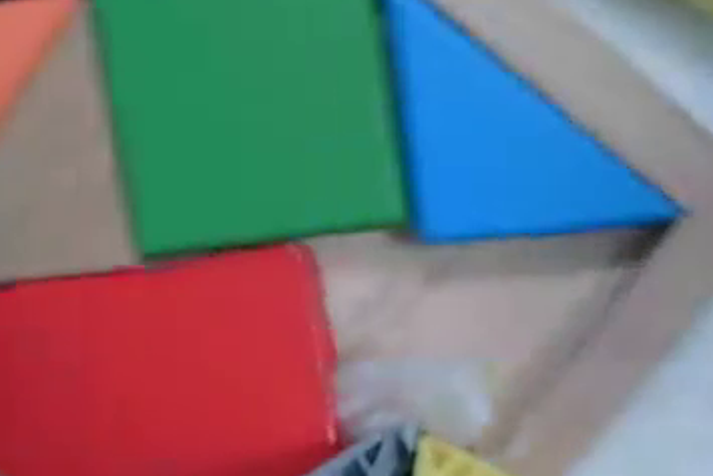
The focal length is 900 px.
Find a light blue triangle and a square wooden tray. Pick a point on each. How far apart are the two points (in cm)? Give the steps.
Light blue triangle: pixel (497, 147), depth ≈ 11.7 cm
Square wooden tray: pixel (651, 316), depth ≈ 12.0 cm
Difference in the image plane ≈ 3.0 cm
Depth difference = 12.0 − 11.7 = 0.3 cm
Distance = √(difference in the image plane² + depth difference²) = √(3.0² + 0.3²) = 3.0 cm
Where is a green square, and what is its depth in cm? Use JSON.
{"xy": [248, 97], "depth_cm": 11.5}
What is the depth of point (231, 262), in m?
0.121
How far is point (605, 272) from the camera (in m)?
0.125
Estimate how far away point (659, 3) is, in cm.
12.4
